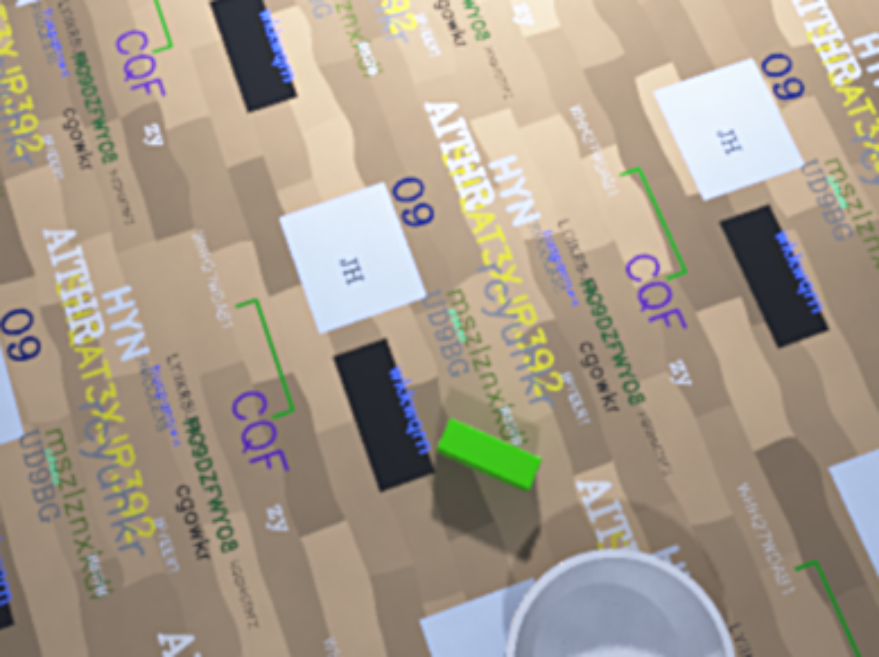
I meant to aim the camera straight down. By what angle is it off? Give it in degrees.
13

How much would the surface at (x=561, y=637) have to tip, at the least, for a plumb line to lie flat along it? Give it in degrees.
90

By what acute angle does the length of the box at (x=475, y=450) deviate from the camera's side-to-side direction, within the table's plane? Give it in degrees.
23

